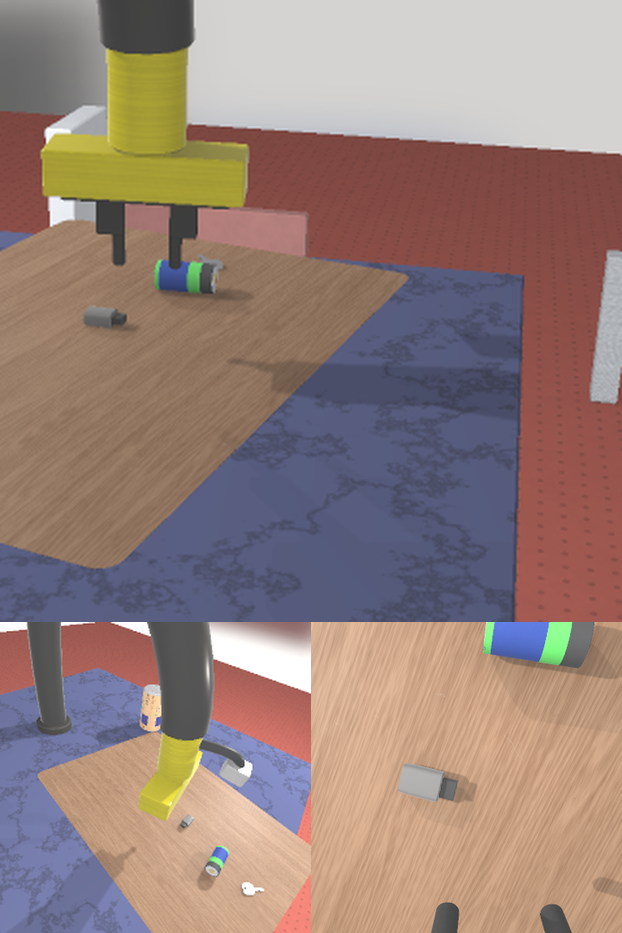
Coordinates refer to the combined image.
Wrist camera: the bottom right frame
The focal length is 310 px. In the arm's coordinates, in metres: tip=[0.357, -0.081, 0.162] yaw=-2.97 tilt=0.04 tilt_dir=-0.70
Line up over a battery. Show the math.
Battery: pixel (540, 641)
Going straight down, the gripper lands at: (495, 846)
Offset right in the image ≈ 0.017 m
Offset up in the image ≈ 0.114 m
Image right, in the arm's axes = (cos(yaw), sin(yaw)) = (cos(-2.97), sin(-2.97)) = (-0.985, -0.171)
Image up, in the arm's axes = (-sin(yaw), cos(yaw)) = (0.171, -0.985)
Move = offset right · image right + offset up · image up = 0.017 · (-0.985, -0.171) + 0.114 · (0.171, -0.985) = (0.003, -0.115) m
New position = tip + move = (0.357, -0.081) + (0.003, -0.115) = (0.360, -0.196) m
Distance to move = √(0.003² + (-0.115)²) = 0.115 m
Lined up to begin with (within 0.02 m)? 0.115 ≥ 0.02, so no
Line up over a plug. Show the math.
Plug: pixel (426, 783)
Going straight down, the gripper lands at: (495, 846)
Offset right in the image ≈ -0.041 m
Offset up in the image ≈ 0.042 m
Image right, in the arm's axes = (cos(yaw), sin(yaw)) = (cos(-2.97), sin(-2.97)) = (-0.985, -0.171)
Image up, in the arm's axes = (-sin(yaw), cos(yaw)) = (0.171, -0.985)
Move = offset right · image right + offset up · image up = -0.041 · (-0.985, -0.171) + 0.042 · (0.171, -0.985) = (0.048, -0.034) m
New position = tip + move = (0.357, -0.081) + (0.048, -0.034) = (0.405, -0.115) m
Distance to move = √(0.048² + (-0.034)²) = 0.059 m
Lined up to begin with (within 0.02 m)? 0.059 ≥ 0.02, so no
